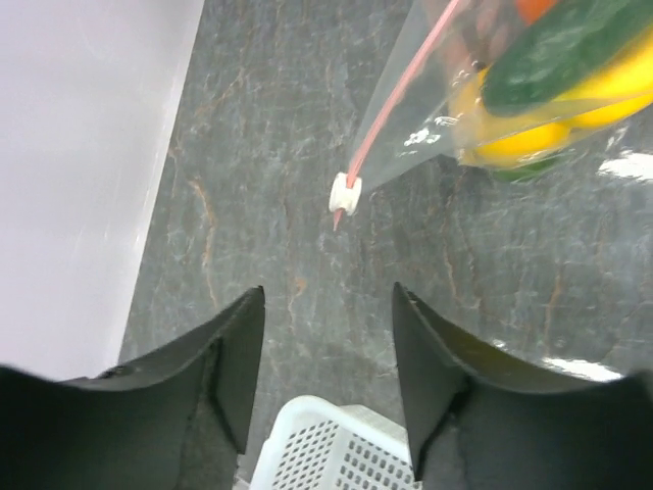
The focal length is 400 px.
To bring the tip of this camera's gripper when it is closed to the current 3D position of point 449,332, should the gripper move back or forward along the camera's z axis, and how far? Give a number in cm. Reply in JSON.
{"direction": "back", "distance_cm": 5.0}

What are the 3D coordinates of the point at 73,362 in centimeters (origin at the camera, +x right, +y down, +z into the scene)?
(-36.2, 16.3, 55.4)

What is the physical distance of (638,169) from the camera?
13.37 inches

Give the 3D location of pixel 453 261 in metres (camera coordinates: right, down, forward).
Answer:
(0.122, 0.015, 0.402)

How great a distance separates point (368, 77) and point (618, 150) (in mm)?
256

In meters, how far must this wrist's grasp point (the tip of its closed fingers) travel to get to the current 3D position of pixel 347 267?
0.301

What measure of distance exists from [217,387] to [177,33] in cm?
60.1

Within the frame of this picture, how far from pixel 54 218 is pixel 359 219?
1.211 feet

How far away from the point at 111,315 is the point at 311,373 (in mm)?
329

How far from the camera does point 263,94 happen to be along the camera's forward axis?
507mm

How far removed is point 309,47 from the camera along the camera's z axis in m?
0.481

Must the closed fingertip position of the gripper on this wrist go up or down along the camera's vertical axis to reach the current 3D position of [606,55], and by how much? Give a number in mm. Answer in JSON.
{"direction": "up", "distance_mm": 112}

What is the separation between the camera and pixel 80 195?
0.500 meters

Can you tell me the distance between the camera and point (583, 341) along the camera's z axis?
35.2 cm

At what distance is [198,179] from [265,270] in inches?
6.54

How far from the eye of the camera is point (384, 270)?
43.2 centimetres

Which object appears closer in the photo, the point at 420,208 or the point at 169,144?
the point at 420,208

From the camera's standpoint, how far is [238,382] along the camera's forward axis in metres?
0.108

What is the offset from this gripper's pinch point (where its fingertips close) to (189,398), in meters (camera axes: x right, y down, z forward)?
(-0.024, 0.009, -0.078)

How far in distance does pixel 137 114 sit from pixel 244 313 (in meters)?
0.523

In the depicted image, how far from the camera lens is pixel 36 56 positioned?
1.374 feet

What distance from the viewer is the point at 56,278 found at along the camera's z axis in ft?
1.646

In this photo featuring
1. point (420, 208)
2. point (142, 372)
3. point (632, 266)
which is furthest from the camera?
point (420, 208)

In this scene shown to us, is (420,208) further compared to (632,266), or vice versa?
(420,208)

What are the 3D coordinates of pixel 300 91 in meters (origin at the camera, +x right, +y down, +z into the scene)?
(-0.039, -0.188, 0.484)

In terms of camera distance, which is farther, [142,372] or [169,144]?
[169,144]

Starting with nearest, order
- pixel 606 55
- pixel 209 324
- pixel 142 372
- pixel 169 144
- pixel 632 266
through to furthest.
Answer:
pixel 142 372 → pixel 209 324 → pixel 606 55 → pixel 632 266 → pixel 169 144
